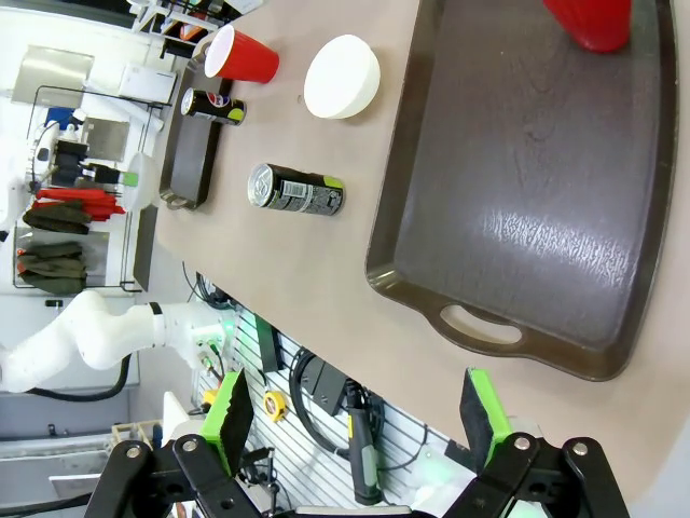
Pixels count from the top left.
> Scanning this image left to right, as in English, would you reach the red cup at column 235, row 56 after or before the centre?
Before
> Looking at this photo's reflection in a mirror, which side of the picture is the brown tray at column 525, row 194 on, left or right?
Left
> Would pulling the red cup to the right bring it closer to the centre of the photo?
Yes
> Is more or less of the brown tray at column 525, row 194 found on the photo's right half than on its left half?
More
